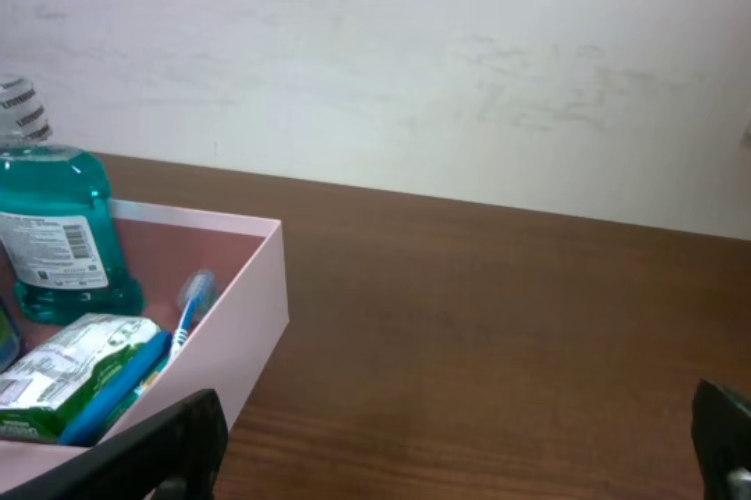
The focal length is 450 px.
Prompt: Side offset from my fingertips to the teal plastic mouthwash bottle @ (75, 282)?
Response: 25.6 centimeters to the left

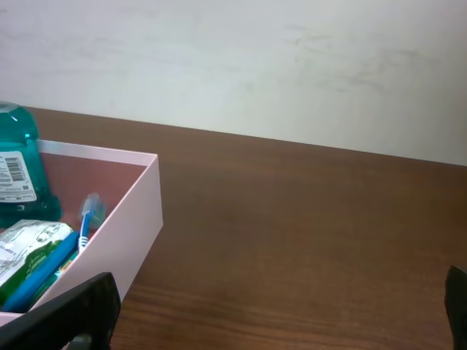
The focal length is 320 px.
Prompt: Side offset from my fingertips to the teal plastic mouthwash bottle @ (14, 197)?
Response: 25.6 centimeters to the left

